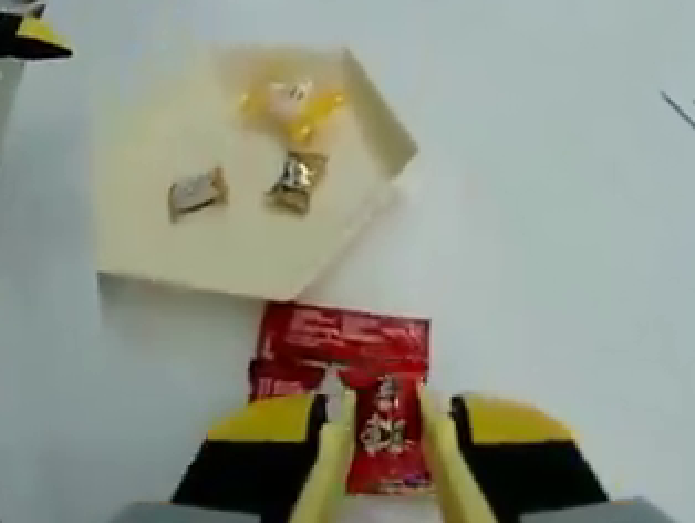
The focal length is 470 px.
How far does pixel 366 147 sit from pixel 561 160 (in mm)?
135

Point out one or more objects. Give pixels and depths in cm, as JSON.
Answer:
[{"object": "wide white oval counter", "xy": [625, 160], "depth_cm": 28.8}, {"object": "yellow sweet", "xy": [293, 109], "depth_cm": 29.1}, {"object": "small red snack packet", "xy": [388, 431], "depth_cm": 12.8}, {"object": "larger red wrapper", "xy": [341, 342], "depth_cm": 22.5}, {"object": "tray", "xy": [171, 260], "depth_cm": 26.4}]

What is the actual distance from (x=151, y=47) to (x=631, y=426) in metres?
0.492

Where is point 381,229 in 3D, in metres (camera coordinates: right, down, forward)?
(0.020, -0.019, 0.273)

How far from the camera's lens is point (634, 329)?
8.90 inches

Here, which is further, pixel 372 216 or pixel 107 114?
pixel 107 114

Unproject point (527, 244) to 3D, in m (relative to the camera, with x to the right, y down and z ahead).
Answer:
(0.106, -0.008, 0.260)

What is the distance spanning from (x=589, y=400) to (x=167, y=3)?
0.548 meters

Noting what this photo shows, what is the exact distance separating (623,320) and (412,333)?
123 mm

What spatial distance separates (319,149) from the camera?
0.297 metres

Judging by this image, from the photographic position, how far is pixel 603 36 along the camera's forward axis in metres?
0.371

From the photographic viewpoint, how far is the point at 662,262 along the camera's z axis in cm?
24.4

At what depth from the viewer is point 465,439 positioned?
0.089 meters

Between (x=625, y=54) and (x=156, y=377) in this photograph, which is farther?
(x=625, y=54)

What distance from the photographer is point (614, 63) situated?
0.348 meters

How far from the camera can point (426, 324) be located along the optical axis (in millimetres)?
226

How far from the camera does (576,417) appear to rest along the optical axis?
207mm
